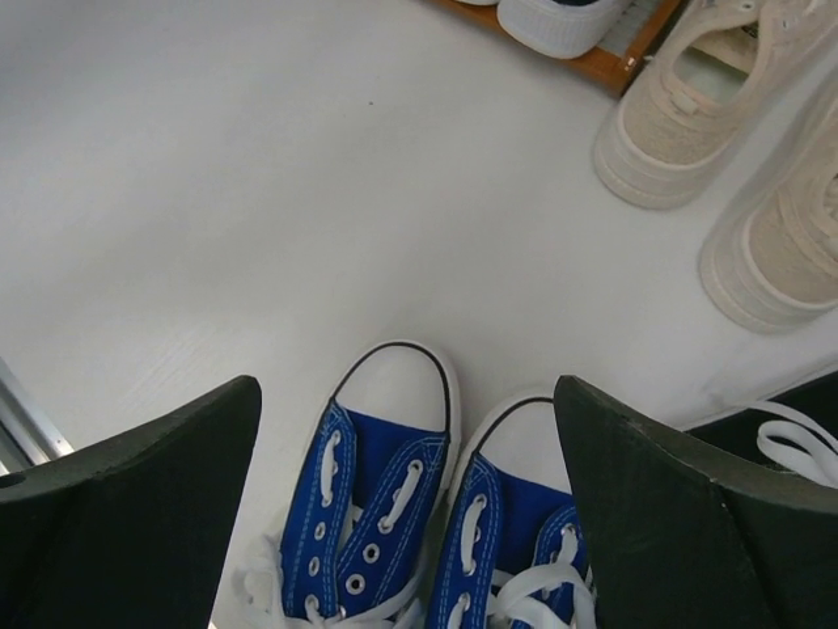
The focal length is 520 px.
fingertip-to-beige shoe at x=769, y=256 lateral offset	right: 8 in
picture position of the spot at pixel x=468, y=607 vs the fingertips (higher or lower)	lower
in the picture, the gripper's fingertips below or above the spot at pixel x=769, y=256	below
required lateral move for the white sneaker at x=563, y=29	right
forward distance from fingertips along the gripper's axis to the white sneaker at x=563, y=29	11 in
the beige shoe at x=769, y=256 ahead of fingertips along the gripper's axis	5 in
